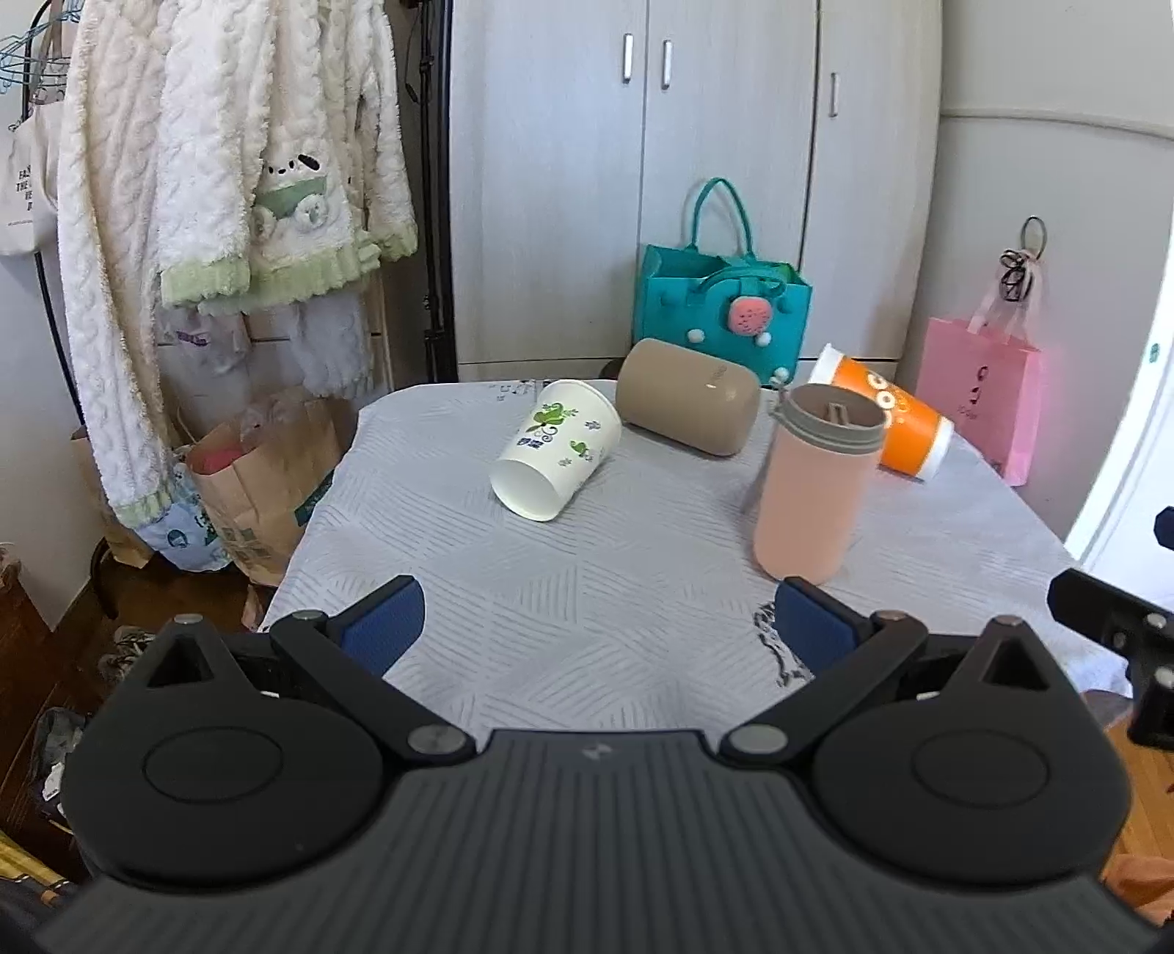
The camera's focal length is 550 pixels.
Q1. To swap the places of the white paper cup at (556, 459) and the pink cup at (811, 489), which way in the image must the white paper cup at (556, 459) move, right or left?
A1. right

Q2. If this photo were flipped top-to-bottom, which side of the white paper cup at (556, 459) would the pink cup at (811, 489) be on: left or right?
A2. right

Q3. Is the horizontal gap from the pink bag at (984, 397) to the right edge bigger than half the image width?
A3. no

